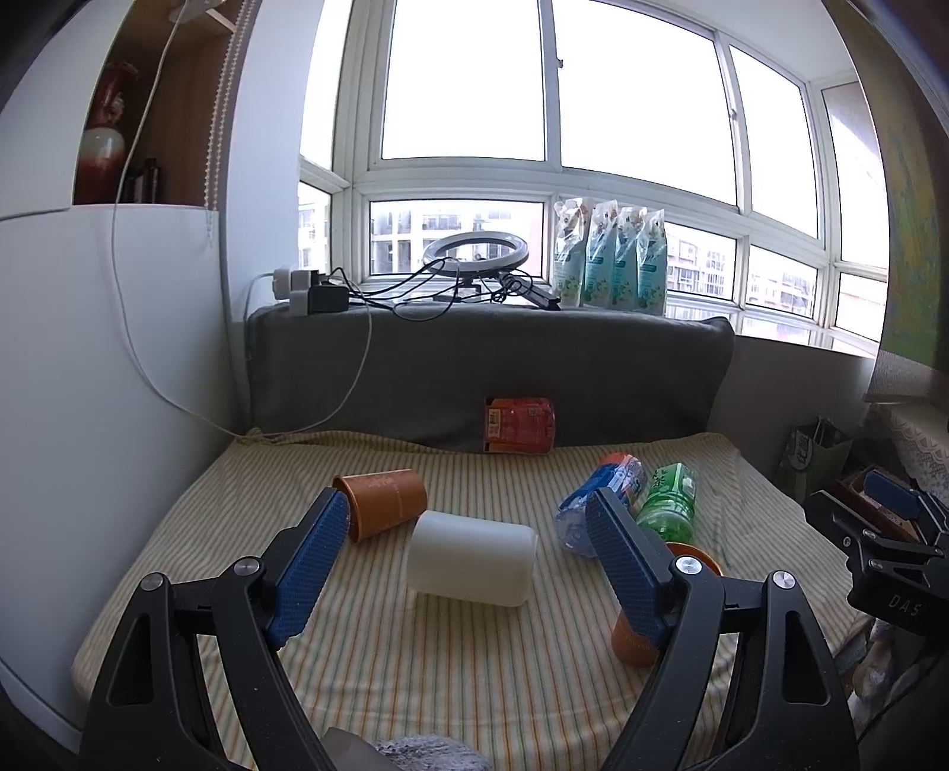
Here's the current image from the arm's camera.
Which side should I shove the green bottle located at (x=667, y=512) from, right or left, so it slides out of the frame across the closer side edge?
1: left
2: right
1: left
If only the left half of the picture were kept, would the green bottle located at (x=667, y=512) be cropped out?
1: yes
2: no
1: yes
